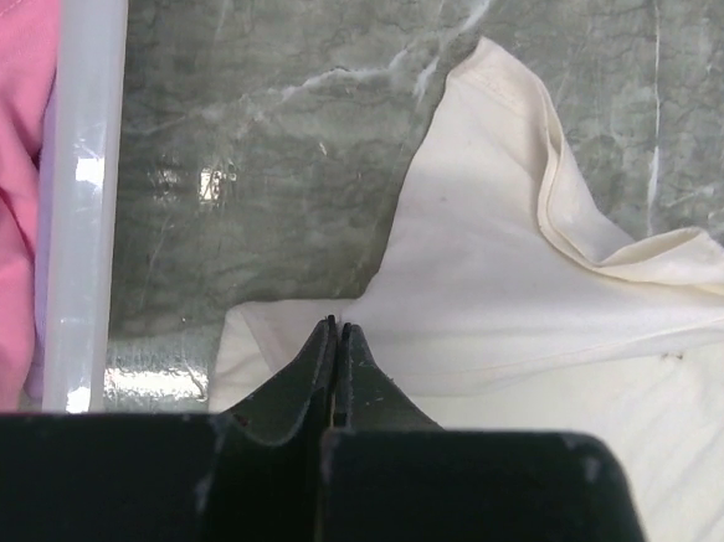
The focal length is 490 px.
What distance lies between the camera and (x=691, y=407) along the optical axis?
301 mm

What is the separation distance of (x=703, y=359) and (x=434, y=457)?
339 millimetres

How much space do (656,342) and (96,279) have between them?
28.1 cm

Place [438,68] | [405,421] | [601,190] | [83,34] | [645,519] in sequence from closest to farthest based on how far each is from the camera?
[405,421] → [83,34] → [438,68] → [601,190] → [645,519]

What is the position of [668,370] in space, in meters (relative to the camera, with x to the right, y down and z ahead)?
(0.187, 0.061, 0.293)

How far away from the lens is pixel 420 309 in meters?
0.240

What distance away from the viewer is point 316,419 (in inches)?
3.14

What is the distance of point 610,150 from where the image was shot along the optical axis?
26.2 cm

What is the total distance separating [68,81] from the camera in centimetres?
11.4

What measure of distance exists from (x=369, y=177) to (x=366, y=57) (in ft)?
0.182

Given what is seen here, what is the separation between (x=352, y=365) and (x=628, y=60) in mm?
248

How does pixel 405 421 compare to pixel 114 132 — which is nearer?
pixel 405 421

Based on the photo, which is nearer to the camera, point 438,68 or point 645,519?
point 438,68

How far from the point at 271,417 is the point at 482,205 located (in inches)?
7.68

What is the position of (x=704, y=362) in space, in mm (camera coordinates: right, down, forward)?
(213, 57, 298)

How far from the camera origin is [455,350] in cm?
24.5

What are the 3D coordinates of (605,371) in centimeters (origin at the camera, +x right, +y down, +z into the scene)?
(14.2, 5.9, 28.1)

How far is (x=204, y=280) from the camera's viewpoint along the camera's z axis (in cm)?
22.5

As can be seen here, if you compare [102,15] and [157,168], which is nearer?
[102,15]

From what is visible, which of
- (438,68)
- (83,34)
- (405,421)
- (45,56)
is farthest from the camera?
(438,68)

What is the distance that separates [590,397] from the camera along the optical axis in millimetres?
280

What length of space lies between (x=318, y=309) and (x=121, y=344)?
9.2 cm

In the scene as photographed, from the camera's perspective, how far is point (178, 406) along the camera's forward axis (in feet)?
0.756
